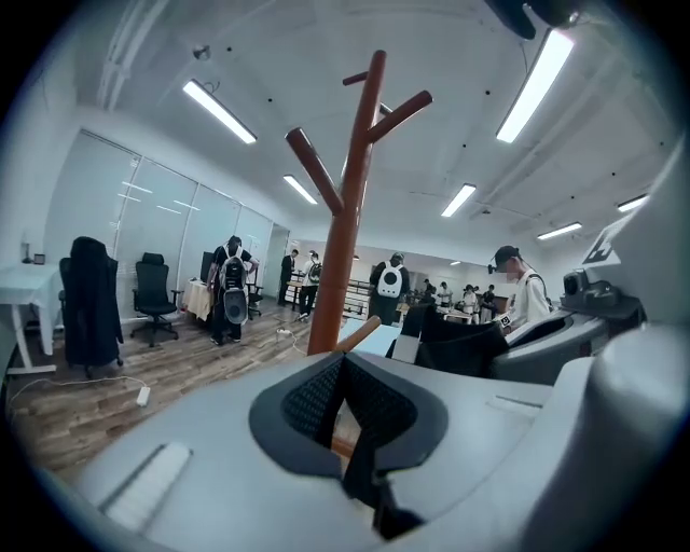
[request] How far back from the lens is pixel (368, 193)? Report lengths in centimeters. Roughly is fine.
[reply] About 438 centimeters.
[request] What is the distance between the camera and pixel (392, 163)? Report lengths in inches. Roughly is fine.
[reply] About 113 inches.
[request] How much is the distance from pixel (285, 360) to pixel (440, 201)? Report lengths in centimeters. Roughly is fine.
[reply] About 488 centimeters.
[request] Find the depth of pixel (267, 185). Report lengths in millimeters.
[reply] About 3529 millimeters.
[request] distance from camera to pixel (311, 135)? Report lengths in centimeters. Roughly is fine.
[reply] About 246 centimeters.
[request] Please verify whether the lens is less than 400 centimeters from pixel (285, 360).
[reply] Yes.
